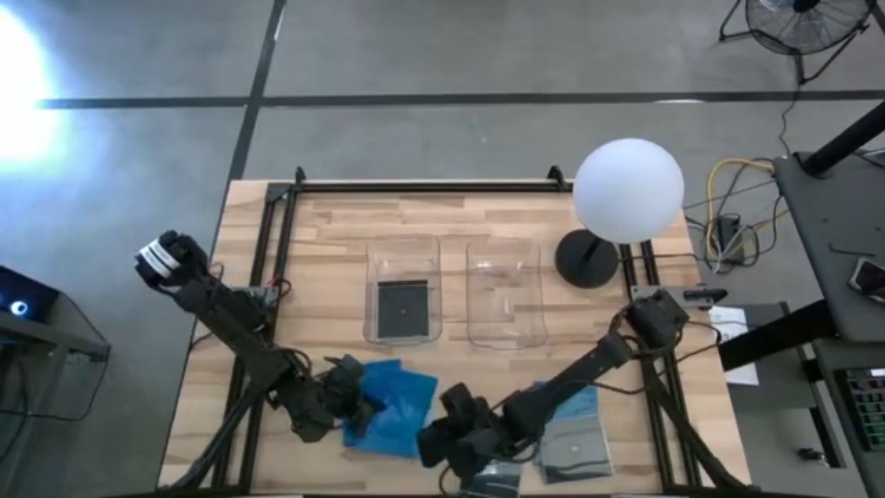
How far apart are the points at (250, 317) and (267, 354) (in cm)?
21.4
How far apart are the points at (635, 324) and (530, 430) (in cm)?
23.4
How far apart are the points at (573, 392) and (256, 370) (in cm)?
50.6
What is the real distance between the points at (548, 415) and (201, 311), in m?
0.553
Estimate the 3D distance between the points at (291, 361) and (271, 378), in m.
0.040
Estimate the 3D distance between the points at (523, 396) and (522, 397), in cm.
0.3
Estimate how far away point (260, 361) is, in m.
0.721
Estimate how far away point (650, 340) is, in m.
0.678
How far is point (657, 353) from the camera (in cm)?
65.2
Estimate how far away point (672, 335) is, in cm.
67.1
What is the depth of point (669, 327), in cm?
66.6
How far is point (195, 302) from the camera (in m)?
0.655
